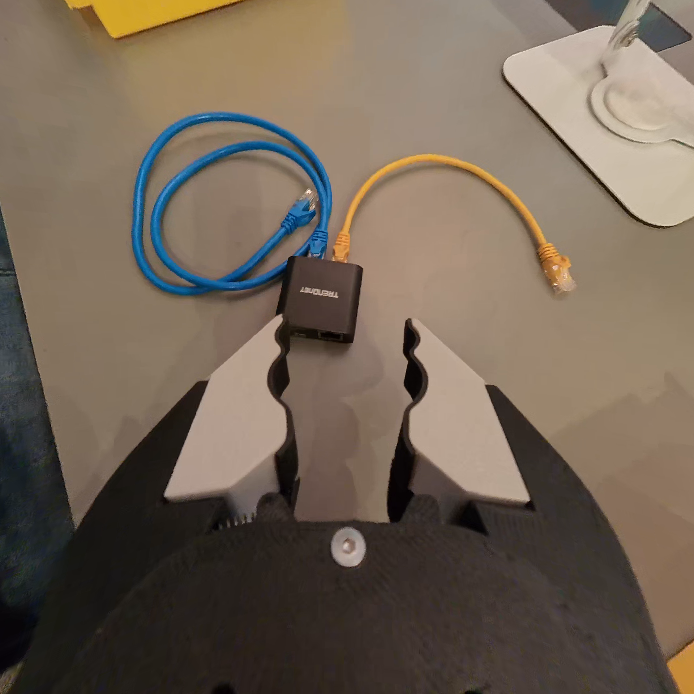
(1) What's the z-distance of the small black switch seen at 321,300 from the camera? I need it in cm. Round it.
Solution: 19cm
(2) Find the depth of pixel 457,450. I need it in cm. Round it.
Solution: 7cm
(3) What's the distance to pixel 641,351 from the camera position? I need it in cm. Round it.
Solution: 21cm
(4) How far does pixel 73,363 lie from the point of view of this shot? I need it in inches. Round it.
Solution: 7in
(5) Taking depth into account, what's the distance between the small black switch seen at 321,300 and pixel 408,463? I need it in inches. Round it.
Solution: 5in
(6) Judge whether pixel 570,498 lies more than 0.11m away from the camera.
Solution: no
